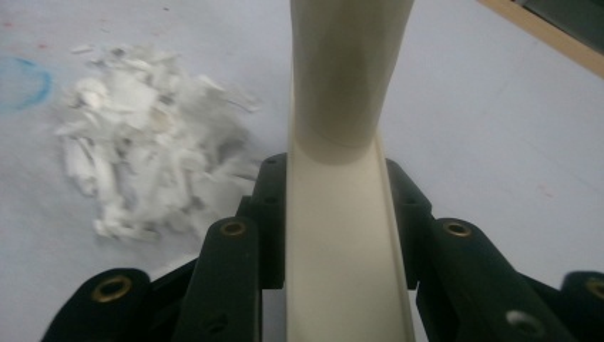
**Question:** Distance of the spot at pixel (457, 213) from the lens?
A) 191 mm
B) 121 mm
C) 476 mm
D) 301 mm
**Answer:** A) 191 mm

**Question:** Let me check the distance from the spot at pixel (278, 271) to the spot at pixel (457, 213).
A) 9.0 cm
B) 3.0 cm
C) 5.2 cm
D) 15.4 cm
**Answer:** D) 15.4 cm

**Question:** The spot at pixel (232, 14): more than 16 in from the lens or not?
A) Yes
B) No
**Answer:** B) No

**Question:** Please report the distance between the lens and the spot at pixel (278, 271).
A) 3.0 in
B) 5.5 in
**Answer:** A) 3.0 in

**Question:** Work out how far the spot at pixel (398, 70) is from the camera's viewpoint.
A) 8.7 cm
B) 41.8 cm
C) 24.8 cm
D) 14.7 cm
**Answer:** C) 24.8 cm

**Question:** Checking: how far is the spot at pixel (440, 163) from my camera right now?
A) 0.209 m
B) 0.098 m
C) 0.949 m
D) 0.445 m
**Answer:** A) 0.209 m

